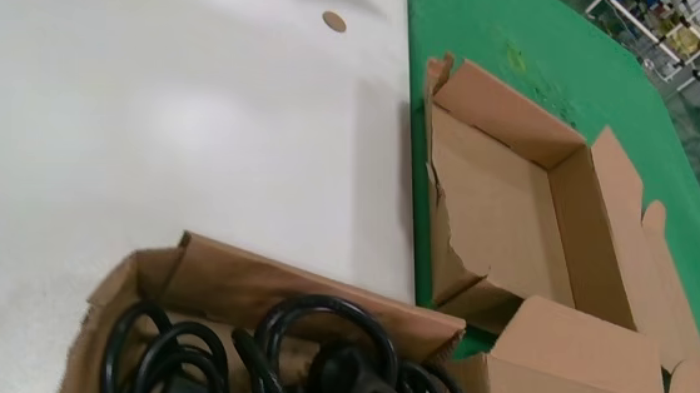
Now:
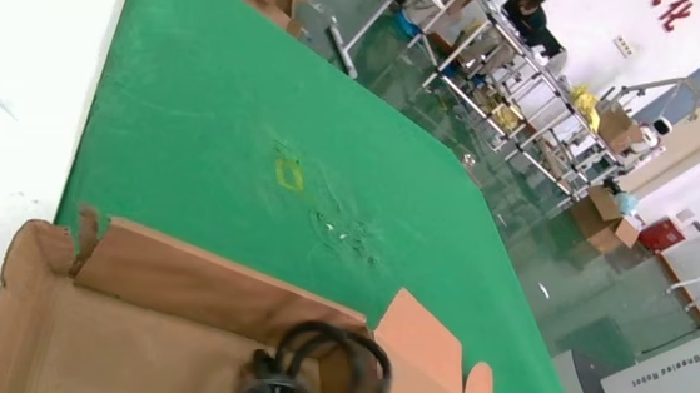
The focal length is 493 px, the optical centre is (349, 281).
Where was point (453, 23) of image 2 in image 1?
out of view
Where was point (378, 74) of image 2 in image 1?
hidden
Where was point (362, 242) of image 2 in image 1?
[567, 111]
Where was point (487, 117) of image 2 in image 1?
[660, 41]
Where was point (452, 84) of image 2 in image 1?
[621, 7]
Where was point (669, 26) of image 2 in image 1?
out of view
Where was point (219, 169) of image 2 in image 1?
[477, 53]
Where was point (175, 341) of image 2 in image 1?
[476, 140]
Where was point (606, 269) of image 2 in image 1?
out of view
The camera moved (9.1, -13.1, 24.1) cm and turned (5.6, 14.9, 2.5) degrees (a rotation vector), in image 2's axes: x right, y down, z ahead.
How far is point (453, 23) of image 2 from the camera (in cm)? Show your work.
Same point in image 1: out of view, so can't triangulate
Depth: about 448.1 cm
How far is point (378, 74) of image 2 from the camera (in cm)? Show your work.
Same point in image 1: hidden, so can't triangulate
Depth: about 360.9 cm
